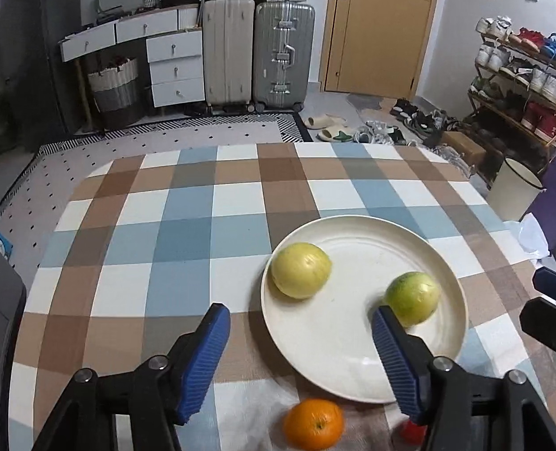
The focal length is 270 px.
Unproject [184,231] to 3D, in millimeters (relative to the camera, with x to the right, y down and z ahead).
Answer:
(-100, 6, 282)

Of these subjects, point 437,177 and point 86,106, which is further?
point 86,106

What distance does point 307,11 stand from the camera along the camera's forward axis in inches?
44.60

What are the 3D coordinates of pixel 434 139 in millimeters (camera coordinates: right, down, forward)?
(855, -493, 1290)

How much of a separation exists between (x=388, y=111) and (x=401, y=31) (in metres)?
0.697

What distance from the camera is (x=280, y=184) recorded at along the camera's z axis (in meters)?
0.348

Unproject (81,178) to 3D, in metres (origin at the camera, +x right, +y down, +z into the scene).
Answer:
(-0.966, -0.239, 1.072)

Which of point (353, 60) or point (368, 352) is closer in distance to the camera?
point (368, 352)

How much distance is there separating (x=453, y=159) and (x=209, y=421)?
1.345 m

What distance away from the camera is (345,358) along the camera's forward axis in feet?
0.625

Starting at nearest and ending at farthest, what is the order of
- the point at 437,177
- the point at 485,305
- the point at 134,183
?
the point at 485,305 → the point at 134,183 → the point at 437,177

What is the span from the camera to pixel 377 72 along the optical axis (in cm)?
178.0

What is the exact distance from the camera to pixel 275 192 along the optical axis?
1.103 ft

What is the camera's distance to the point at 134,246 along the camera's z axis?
0.264 m

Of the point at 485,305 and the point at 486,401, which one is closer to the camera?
the point at 486,401

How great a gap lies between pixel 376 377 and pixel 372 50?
214.0 cm

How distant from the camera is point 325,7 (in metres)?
1.413

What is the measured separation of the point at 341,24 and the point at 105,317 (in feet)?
6.793

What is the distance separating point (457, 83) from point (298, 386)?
208.8cm

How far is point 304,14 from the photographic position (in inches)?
45.06

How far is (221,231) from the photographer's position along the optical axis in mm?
285

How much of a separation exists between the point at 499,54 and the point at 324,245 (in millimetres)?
1486

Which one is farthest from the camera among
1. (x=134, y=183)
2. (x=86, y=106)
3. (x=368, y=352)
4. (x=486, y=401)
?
(x=86, y=106)
